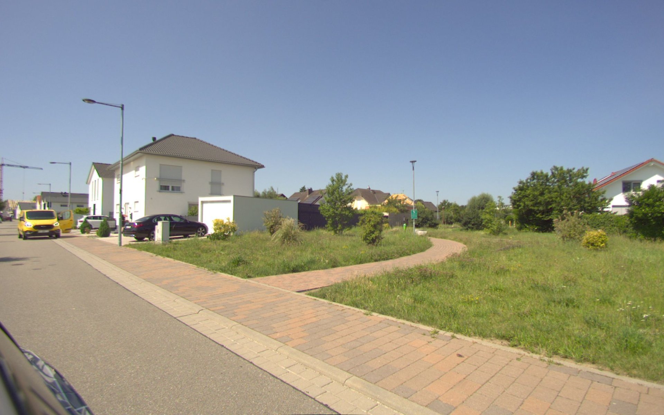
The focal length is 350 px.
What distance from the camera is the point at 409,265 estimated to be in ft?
32.2

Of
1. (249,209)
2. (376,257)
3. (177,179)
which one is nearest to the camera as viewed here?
(376,257)

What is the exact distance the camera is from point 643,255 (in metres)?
9.40

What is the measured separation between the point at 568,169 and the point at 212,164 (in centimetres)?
3236

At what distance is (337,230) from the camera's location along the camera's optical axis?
23787mm

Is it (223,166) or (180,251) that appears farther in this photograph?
(223,166)

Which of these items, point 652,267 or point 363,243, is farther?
point 363,243

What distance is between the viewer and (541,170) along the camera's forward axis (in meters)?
32.9

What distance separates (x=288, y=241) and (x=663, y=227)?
31.2 metres

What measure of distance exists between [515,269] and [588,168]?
31650mm

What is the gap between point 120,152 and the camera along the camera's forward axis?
52.5 feet

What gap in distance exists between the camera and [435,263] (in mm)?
10420

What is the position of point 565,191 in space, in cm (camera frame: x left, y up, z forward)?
(-2149, 131, 3111)

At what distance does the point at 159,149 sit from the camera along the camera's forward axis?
2614 centimetres

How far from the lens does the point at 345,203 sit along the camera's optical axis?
2322 centimetres

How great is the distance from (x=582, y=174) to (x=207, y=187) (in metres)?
33.9

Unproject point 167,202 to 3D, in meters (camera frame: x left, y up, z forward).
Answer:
(11.96, 0.28, 25.86)

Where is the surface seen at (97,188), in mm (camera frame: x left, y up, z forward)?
(25927, 1945, 39062)

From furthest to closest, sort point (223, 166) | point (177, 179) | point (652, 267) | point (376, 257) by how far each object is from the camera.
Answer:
point (223, 166)
point (177, 179)
point (376, 257)
point (652, 267)

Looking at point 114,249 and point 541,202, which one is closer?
point 114,249

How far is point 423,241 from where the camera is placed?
17.6 meters

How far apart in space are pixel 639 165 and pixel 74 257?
52.6m

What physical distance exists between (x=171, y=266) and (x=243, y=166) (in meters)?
20.6
